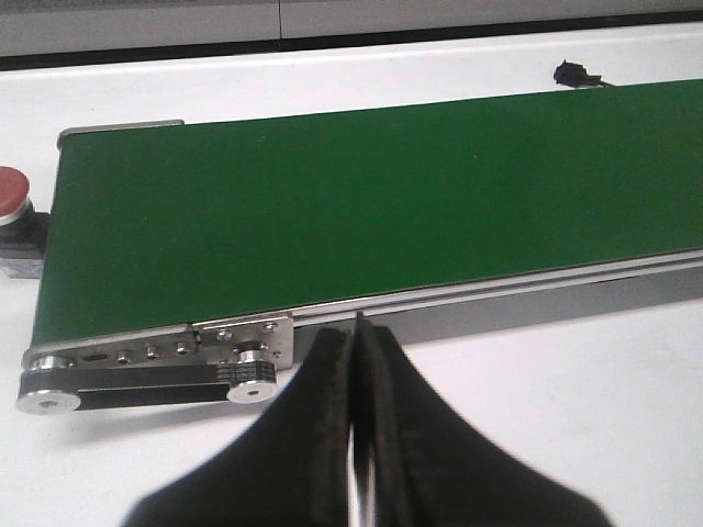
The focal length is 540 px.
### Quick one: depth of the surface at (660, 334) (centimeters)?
36.9

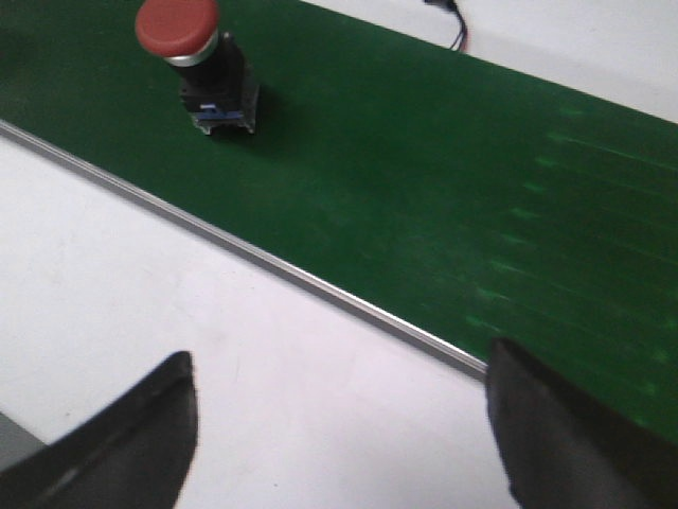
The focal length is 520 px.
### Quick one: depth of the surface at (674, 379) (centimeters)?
22.1

